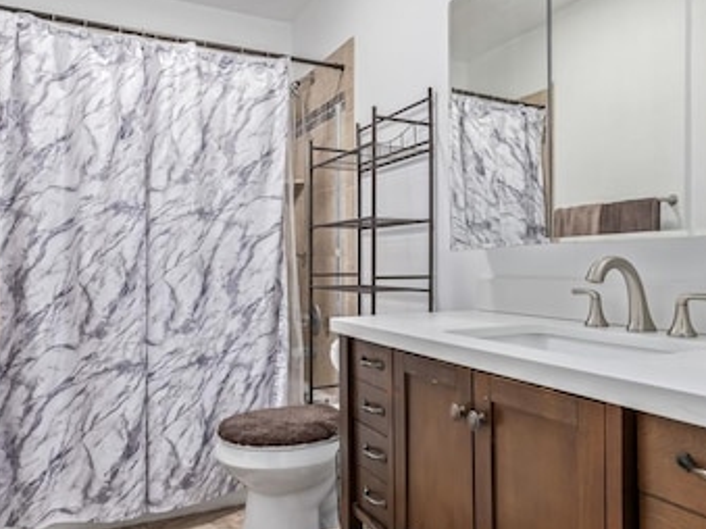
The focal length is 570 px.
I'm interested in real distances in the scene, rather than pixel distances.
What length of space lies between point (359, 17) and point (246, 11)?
37.1 inches

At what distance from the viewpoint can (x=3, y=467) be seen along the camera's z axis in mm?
2211

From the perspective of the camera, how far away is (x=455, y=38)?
1946mm

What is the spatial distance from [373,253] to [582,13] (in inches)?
44.8

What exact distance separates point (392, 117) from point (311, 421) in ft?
3.93

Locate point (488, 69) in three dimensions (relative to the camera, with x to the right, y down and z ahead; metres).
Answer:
(0.43, -0.62, 1.80)

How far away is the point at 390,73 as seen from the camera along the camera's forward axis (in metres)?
2.37

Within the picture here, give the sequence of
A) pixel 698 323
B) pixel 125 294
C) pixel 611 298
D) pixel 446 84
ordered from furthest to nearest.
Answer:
pixel 125 294 → pixel 446 84 → pixel 611 298 → pixel 698 323

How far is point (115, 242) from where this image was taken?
7.75 ft

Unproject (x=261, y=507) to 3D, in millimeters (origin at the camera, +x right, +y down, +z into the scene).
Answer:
(-318, 851, 2026)

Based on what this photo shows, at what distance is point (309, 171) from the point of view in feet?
9.72

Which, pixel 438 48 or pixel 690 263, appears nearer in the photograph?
pixel 690 263

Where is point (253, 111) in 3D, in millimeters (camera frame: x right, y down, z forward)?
(-446, -690, 2595)

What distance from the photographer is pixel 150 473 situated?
2.39m

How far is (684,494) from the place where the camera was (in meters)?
0.71

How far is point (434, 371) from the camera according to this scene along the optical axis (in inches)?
47.4

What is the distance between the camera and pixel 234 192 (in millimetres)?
2552

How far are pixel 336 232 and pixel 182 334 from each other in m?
0.92

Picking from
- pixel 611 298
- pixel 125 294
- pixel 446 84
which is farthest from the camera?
pixel 125 294

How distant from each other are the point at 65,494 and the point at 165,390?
0.52m

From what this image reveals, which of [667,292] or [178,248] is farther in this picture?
[178,248]

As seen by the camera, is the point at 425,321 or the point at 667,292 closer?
the point at 667,292

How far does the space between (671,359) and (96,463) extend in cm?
218
